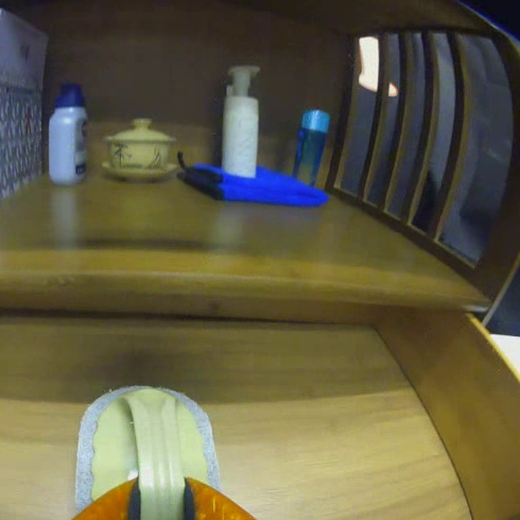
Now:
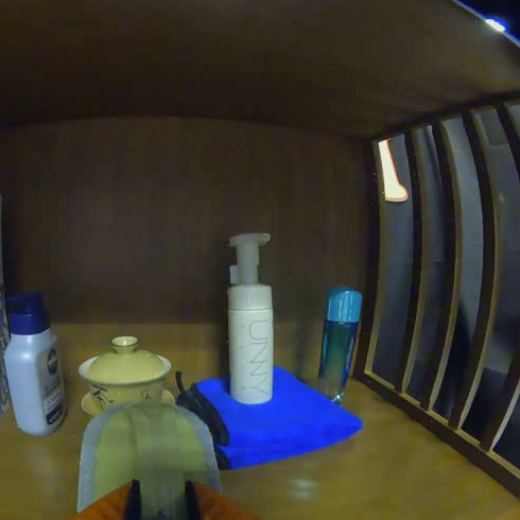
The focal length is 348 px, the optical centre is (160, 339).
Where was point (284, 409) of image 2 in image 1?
[264, 180]
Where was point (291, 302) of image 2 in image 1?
[273, 127]
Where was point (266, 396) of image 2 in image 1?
[251, 173]
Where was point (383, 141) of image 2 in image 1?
[360, 38]
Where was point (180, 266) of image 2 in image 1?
[185, 89]
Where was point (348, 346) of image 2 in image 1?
[320, 153]
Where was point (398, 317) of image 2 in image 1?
[362, 149]
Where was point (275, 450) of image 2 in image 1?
[256, 199]
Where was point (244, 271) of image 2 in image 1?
[238, 89]
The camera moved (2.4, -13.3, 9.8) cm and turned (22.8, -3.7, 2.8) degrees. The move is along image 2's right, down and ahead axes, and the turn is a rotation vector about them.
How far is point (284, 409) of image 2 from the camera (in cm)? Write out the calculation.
Same point in image 1: (264, 180)
Lens distortion: too large to triangulate
Depth: about 29.5 cm
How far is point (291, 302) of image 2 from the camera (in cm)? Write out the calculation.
Same point in image 1: (273, 127)
Lens distortion: too large to triangulate
Depth: about 38.9 cm
